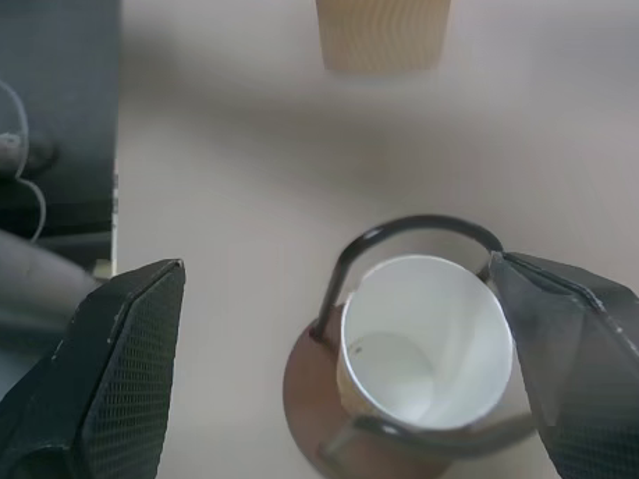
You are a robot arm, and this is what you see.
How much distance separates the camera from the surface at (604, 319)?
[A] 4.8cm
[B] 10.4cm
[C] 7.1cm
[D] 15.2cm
[C] 7.1cm
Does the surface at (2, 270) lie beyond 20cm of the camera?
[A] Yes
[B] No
[A] Yes
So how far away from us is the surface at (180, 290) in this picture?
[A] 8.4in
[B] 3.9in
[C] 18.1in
[B] 3.9in
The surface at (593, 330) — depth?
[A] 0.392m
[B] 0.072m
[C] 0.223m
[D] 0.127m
[B] 0.072m
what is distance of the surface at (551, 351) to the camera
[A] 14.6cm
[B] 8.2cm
[B] 8.2cm
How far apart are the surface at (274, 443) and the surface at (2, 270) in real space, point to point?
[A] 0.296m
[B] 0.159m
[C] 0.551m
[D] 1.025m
[A] 0.296m
